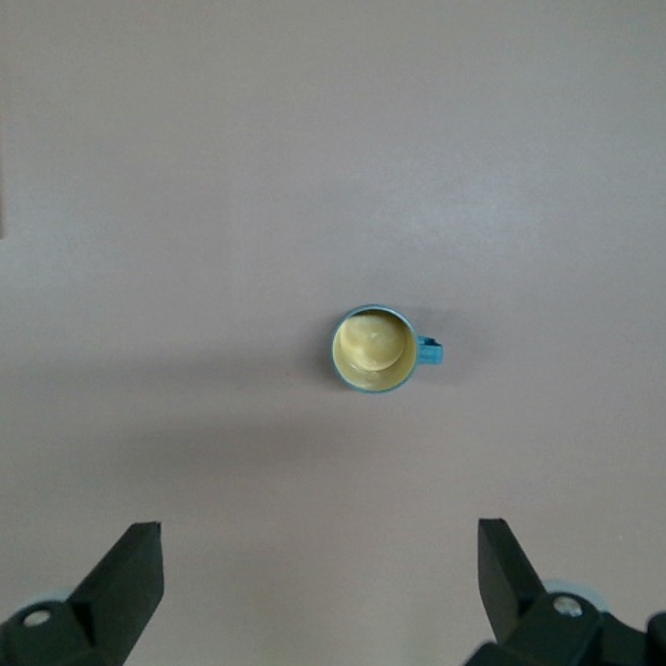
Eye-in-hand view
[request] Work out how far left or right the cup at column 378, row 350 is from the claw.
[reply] 39 millimeters to the right
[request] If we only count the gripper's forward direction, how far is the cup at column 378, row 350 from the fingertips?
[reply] 428 millimeters
